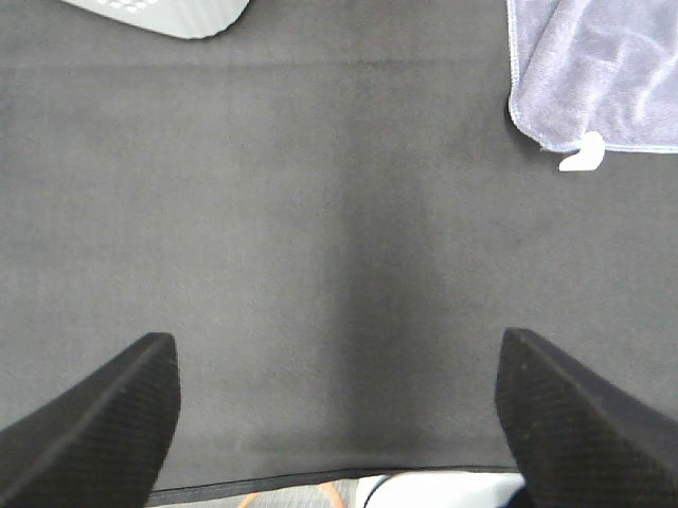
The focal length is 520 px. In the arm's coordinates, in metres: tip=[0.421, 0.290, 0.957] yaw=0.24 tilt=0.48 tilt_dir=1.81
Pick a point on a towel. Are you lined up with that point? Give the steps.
Towel: at (594, 68)
Spot straight below the gripper: (329, 319)
Gap right in the picture: about 0.182 m
Gap up in the picture: about 0.174 m
Picture right, in the arm's axes = (cos(yaw), sin(yaw)) = (cos(0.24), sin(0.24)) = (0.971, 0.238)
Picture up, in the arm's axes = (-sin(yaw), cos(yaw)) = (-0.238, 0.971)
Move = gap right * picture right + gap up * picture up = 0.182 * (0.971, 0.238) + 0.174 * (-0.238, 0.971) = (0.135, 0.212) m
Target = tip + move = (0.421, 0.290) + (0.135, 0.212) = (0.556, 0.502) m
Distance to move = sqrt(0.135^2 + 0.212^2) = 0.251 m
Lined up (within 0.02 m)? 0.251 >= 0.02, so no
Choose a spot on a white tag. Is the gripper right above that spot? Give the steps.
White tag: at (591, 152)
Spot straight below the gripper: (329, 319)
Gap right in the picture: about 0.159 m
Gap up in the picture: about 0.104 m
Picture right, in the arm's axes = (cos(yaw), sin(yaw)) = (cos(0.24), sin(0.24)) = (0.971, 0.238)
Picture up, in the arm's axes = (-sin(yaw), cos(yaw)) = (-0.238, 0.971)
Move = gap right * picture right + gap up * picture up = 0.159 * (0.971, 0.238) + 0.104 * (-0.238, 0.971) = (0.130, 0.139) m
Target = tip + move = (0.421, 0.290) + (0.130, 0.139) = (0.551, 0.429) m
Distance to move = sqrt(0.130^2 + 0.139^2) = 0.190 m
Lined up (within 0.02 m)? 0.190 >= 0.02, so no
